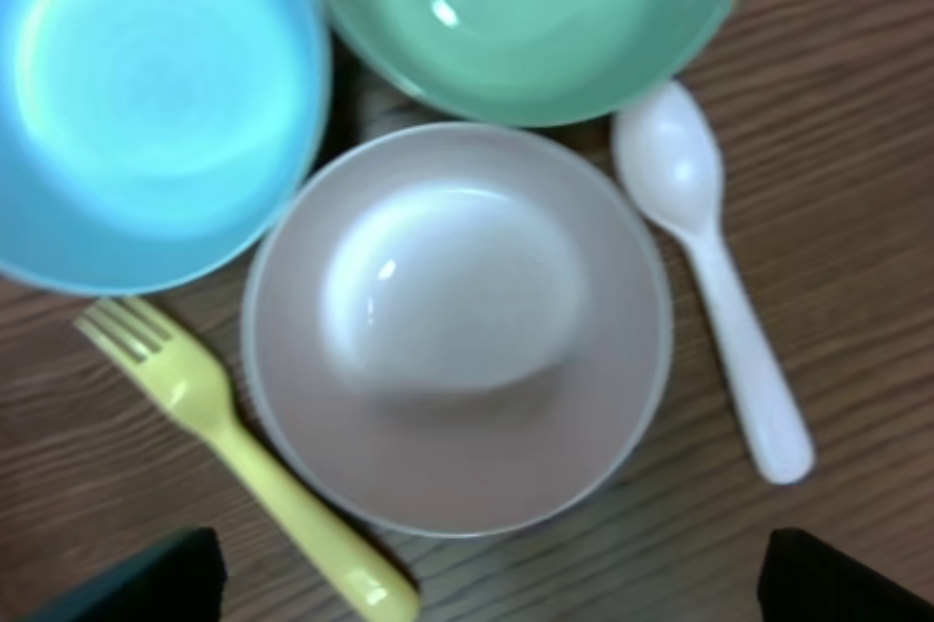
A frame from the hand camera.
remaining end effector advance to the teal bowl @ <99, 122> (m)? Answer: Roughly 0.136 metres
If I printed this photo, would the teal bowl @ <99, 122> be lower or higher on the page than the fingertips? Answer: Higher
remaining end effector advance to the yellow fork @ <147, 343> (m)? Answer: Roughly 0.120 metres
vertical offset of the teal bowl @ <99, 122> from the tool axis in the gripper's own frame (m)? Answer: Up by 0.052 metres
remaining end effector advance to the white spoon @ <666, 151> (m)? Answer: Roughly 0.139 metres
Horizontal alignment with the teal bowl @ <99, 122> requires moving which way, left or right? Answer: Left
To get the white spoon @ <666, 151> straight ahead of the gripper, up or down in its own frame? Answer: Up
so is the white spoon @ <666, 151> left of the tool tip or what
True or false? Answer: False
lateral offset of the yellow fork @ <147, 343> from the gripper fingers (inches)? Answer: Left by 4.6 inches
